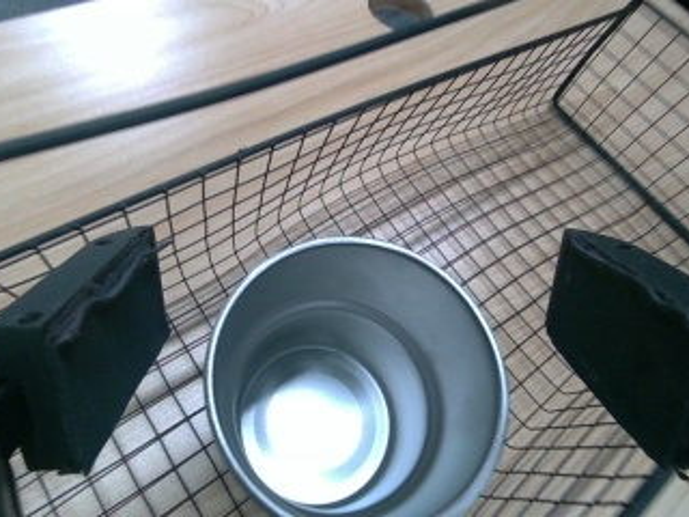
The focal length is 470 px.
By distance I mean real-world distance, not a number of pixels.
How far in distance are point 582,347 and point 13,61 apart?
30.3cm

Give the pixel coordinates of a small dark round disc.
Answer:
(399, 11)

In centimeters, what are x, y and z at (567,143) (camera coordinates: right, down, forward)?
(14.3, -7.4, 30.4)

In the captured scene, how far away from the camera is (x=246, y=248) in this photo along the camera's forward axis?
8.81 inches

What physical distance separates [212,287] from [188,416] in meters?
0.06

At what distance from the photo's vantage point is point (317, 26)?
311 mm

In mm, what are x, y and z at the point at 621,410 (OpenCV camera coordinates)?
(47, 26, 80)

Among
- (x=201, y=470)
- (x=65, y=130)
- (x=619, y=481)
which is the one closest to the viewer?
(x=65, y=130)

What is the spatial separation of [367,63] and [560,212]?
151 mm

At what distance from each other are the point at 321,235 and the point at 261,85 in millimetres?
130

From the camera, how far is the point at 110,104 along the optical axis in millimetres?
248

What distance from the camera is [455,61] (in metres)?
0.32

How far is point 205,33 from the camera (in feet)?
0.94

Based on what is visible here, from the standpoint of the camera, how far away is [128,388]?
0.08 meters

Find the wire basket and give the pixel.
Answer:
(519, 162)

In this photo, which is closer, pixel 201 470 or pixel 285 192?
pixel 201 470

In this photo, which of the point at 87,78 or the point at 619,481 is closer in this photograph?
the point at 619,481

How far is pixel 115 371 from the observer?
0.251ft

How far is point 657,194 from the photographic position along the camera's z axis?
29.7cm

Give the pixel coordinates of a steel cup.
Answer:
(360,378)
